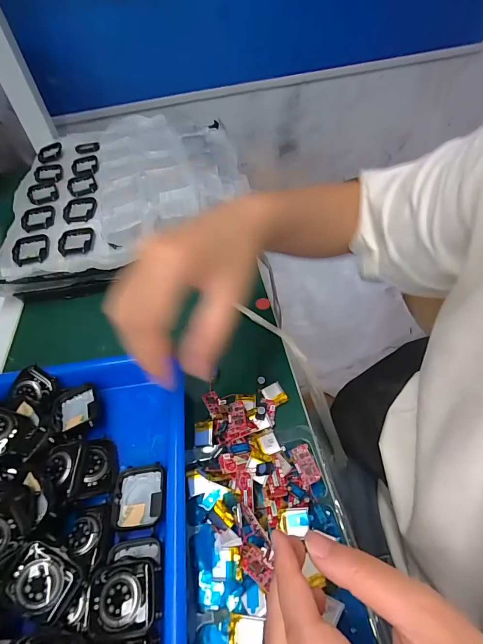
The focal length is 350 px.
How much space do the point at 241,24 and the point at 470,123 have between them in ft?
2.921

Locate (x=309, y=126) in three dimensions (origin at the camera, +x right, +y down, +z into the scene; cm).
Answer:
(20.7, -59.8, 106.2)

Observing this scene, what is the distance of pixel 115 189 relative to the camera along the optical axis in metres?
0.442

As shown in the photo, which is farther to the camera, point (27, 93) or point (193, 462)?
point (27, 93)

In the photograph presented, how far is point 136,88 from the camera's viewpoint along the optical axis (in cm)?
85.5

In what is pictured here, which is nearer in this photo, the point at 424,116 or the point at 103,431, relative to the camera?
the point at 103,431

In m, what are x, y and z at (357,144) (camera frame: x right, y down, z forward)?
(0.377, -0.577, 1.129)

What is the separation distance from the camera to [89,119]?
37.71 inches

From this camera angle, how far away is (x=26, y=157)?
2.798 feet

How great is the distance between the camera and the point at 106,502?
251 mm

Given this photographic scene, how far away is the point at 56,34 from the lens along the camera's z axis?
709 mm

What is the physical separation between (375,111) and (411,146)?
0.718ft

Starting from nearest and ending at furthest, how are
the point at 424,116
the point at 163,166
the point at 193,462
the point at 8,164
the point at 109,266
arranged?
the point at 193,462 < the point at 109,266 < the point at 163,166 < the point at 8,164 < the point at 424,116

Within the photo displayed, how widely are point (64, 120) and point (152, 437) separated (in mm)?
1022

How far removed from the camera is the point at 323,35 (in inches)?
27.91

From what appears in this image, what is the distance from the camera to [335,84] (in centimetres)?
92.1

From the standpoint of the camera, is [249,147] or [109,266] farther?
[249,147]

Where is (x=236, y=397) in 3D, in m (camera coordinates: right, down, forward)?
(-0.005, 0.070, 0.318)

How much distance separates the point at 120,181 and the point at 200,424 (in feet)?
1.097

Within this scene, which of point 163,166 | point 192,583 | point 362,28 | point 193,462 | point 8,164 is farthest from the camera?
point 8,164

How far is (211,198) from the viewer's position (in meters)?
0.415

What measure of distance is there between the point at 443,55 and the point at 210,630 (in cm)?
123.4

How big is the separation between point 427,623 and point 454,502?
0.408 ft
